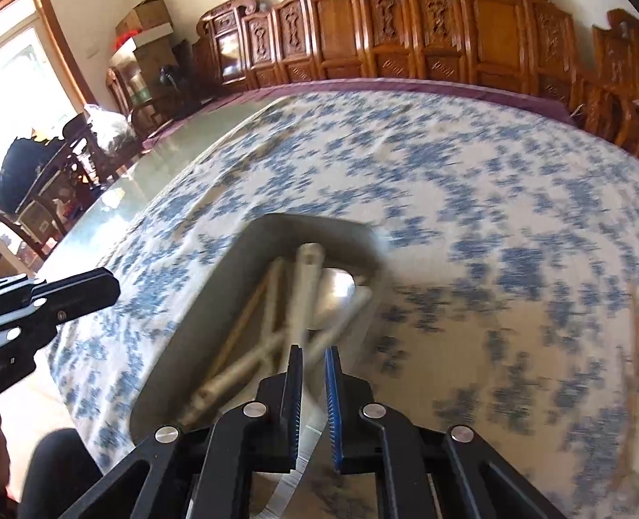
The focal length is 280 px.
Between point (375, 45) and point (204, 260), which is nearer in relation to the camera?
point (204, 260)

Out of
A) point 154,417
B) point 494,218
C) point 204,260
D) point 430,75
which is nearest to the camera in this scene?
point 154,417

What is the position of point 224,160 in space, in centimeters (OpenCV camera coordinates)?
(-17.0, -18.2, 47.2)

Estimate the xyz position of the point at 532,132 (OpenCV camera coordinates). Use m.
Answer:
(0.377, -0.237, 0.361)

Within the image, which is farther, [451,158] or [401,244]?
[451,158]

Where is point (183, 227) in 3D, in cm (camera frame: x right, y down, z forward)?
(-18.7, -4.8, 36.0)

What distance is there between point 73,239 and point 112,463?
59.4 centimetres

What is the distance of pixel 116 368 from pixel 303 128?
479 millimetres

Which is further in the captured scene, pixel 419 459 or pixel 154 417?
pixel 154 417

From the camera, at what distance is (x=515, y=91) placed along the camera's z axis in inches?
30.89

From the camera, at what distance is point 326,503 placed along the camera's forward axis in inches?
5.05

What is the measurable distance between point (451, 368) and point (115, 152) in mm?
1954

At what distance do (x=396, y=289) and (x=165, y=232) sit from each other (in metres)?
0.322

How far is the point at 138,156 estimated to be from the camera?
145.0 cm

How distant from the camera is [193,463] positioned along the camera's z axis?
6.0cm

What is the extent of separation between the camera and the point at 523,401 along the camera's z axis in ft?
0.456

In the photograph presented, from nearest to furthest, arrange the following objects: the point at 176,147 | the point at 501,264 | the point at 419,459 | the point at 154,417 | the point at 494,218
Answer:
the point at 419,459 → the point at 154,417 → the point at 501,264 → the point at 494,218 → the point at 176,147

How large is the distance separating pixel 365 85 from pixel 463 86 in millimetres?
397

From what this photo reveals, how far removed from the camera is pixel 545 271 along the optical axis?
0.650 feet

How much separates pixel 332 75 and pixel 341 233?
4.264ft

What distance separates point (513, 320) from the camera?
7.08 inches

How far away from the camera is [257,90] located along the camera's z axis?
1.357 meters

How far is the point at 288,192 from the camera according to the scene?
1.151 feet
